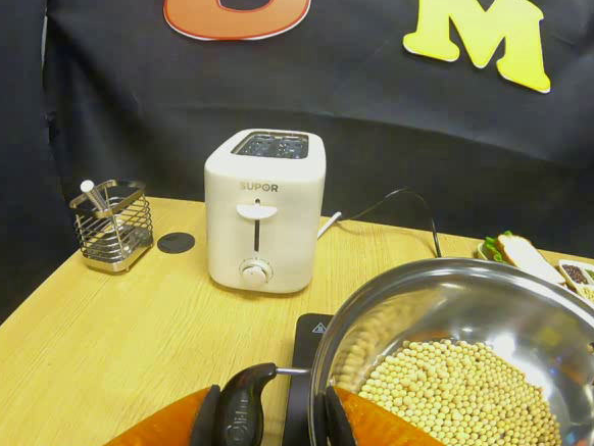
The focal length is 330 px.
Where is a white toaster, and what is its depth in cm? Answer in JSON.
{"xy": [264, 171], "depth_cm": 27.7}
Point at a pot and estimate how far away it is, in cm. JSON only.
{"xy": [463, 299], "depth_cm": 22.7}
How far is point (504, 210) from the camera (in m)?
0.58
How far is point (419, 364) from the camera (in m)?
0.21
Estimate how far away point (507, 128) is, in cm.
49.1
